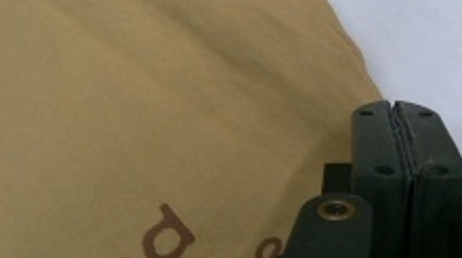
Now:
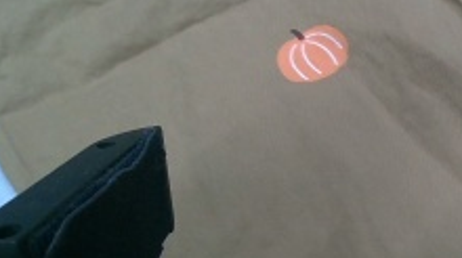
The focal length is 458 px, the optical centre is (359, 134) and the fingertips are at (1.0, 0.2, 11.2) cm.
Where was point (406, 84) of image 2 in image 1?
out of view
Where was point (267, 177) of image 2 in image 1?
out of view
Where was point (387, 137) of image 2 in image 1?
[33, 25]
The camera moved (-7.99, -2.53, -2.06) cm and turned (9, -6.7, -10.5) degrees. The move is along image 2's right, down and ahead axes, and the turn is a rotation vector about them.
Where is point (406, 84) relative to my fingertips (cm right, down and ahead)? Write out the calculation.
Match in image 1: out of view, so can't triangulate
Depth by eye ≈ 17.2 cm
Right of the camera = (x - centre x) × depth / focal length = (406 - 359) × 17.2 / 458 = 1.8 cm
Down from the camera = (y - centre y) × depth / focal length = (84 - 134) × 17.2 / 458 = -1.9 cm
Offset = (right, down, depth) - fingertips = (1.8, -1.9, 17.2) - (1.0, 0.2, 11.2) = (0.8, -2.1, 6.0) cm
Would the fingertips close on that exact spot? no
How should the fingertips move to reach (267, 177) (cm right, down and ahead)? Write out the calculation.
Match in image 1: out of view, so can't triangulate
Depth by eye ≈ 14.9 cm
Right of the camera = (x - centre x) × depth / focal length = (267 - 359) × 14.9 / 458 = -3.0 cm
Down from the camera = (y - centre y) × depth / focal length = (177 - 134) × 14.9 / 458 = 1.4 cm
Offset = (right, down, depth) - fingertips = (-3.0, 1.4, 14.9) - (1.0, 0.2, 11.2) = (-4.0, 1.2, 3.7) cm
Would the fingertips close on that exact spot? no
